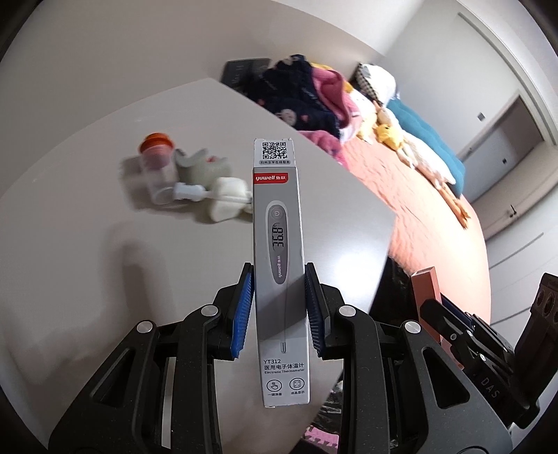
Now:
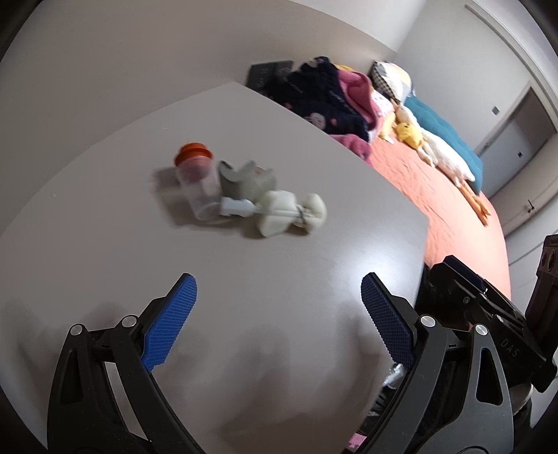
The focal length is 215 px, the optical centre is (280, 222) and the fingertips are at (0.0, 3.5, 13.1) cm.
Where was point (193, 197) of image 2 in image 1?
[152, 183]
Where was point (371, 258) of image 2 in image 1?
[331, 250]
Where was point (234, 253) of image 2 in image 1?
[185, 237]
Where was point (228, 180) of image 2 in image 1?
[180, 166]
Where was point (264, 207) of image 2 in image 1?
[214, 192]
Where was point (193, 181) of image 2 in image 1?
[154, 168]
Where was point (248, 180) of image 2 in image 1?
[201, 167]
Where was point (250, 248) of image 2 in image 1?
[201, 233]
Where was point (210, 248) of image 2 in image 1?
[163, 231]
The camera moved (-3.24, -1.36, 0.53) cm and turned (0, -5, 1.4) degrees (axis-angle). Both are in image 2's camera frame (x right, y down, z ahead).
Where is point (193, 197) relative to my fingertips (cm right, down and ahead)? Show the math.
In image 1: (152, 183)
Lens distortion: too large to triangulate
Depth ~ 19.4 cm
Right of the camera ~ -8.4 cm
Down from the camera ~ -2.3 cm
Offset = (right, down, depth) - fingertips = (-8.4, -2.3, 19.4) - (0.0, 3.5, 13.1) = (-8.4, -5.8, 6.3) cm
Between the fingers? no
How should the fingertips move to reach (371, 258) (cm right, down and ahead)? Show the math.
In image 1: (331, 250)
Lens distortion: too large to triangulate
Depth ~ 25.4 cm
Right of the camera ~ 11.6 cm
Down from the camera ~ 4.7 cm
Offset = (right, down, depth) - fingertips = (11.6, 4.7, 25.4) - (0.0, 3.5, 13.1) = (11.6, 1.2, 12.3) cm
Between the fingers? no
